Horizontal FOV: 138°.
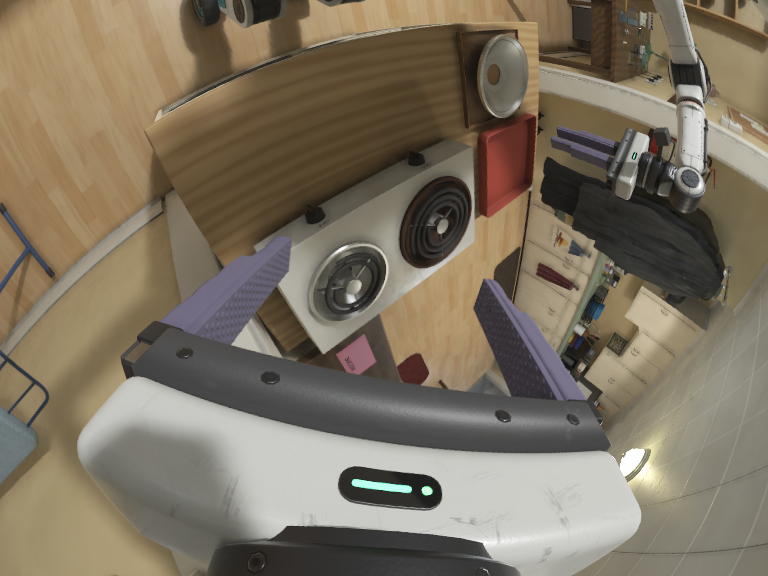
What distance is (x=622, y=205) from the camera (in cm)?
149.8

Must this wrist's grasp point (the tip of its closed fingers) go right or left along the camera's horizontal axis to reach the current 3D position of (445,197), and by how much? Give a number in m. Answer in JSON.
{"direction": "right", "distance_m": 0.108}

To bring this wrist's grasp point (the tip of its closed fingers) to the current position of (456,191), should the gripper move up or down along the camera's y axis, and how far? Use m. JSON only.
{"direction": "up", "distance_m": 0.167}

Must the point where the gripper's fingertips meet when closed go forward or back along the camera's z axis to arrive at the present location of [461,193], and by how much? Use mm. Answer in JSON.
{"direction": "forward", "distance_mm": 355}

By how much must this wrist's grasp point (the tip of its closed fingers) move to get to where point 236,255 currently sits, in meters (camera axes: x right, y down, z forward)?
(-0.226, -0.040, 0.240)

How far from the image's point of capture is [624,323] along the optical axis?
2.957 metres

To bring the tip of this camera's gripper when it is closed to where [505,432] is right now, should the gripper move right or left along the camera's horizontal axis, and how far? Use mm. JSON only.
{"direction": "right", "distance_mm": 28}

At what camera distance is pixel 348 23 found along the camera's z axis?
1.023m

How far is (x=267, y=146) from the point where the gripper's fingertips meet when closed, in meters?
0.306

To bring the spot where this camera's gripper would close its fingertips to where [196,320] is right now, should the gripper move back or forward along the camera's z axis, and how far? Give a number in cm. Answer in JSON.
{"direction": "back", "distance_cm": 11.0}

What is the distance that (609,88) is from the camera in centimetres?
113.1

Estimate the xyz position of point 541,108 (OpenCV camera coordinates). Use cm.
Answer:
(116.4, -132.7, 189.1)

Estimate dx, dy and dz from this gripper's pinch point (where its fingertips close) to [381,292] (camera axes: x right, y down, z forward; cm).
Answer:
(-0.6, 1.8, 38.8)

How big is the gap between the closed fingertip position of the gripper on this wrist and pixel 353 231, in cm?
28.3

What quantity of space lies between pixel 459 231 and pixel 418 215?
0.142 meters

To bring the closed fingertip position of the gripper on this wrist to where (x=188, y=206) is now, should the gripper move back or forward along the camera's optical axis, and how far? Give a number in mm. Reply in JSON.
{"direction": "forward", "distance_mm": 153}

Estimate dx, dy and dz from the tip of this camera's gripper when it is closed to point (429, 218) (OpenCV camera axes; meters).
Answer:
(0.079, -0.113, 0.336)

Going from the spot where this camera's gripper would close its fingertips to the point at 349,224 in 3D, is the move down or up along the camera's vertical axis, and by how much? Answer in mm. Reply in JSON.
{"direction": "up", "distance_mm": 85}

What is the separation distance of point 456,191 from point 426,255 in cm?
13.3
